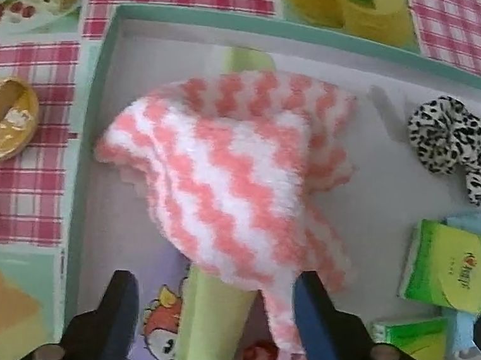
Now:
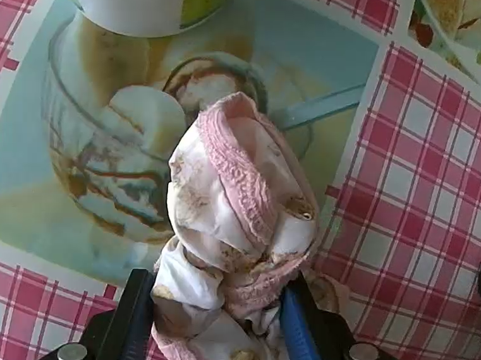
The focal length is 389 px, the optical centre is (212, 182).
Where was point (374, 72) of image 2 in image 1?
out of view
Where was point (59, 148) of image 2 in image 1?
out of view
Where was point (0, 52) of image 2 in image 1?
out of view
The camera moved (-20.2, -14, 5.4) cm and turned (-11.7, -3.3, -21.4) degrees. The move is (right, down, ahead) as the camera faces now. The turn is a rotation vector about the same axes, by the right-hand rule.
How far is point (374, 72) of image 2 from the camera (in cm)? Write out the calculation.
Match in image 1: out of view, so can't triangulate
Depth ≈ 12.7 cm
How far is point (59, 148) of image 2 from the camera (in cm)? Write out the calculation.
Match in image 1: out of view, so can't triangulate
Depth ≈ 11.7 cm
